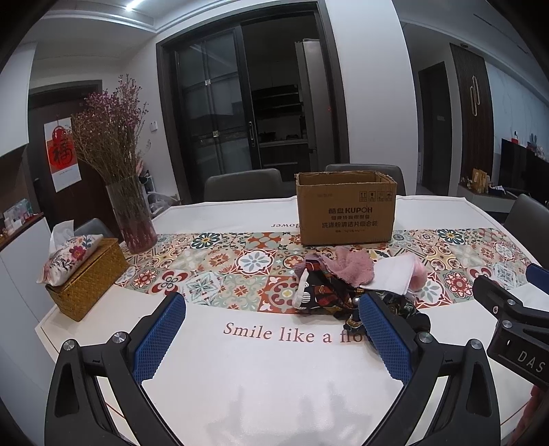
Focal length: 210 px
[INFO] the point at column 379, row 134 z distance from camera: 1308 mm.
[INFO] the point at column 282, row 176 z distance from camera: 3565 mm.
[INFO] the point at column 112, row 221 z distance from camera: 1639 mm.
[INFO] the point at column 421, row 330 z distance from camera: 205 mm.
